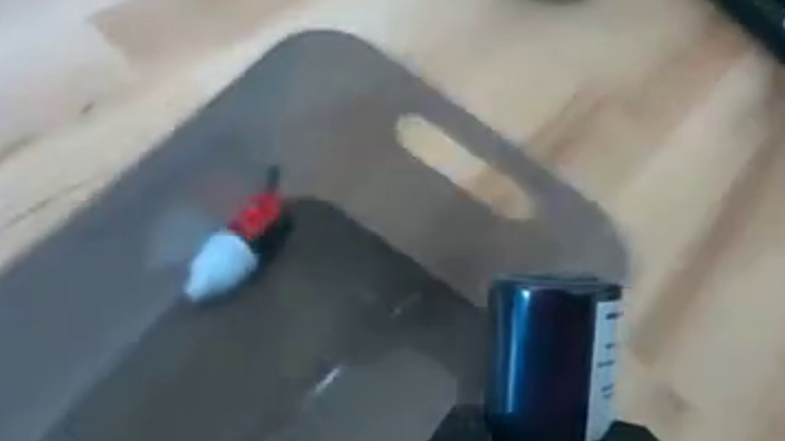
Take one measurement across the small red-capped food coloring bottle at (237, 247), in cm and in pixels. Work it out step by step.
Real size ≈ 4.8 cm
Opposite edges: (190, 300), (281, 201)
Apparent size = sqrt((281 - 190)^2 + (300 - 201)^2) = 134 px
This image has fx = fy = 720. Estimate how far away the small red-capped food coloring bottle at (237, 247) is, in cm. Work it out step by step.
Depth = focal length * real size / apparent size = 720 * 4.8 / 134 = 25.8 cm
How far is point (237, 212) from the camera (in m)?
0.272
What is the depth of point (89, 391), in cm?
23.3
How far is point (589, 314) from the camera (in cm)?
9.1
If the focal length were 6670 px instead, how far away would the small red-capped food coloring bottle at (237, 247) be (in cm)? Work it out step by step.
Depth = focal length * real size / apparent size = 6670 * 4.8 / 134 = 238.9 cm
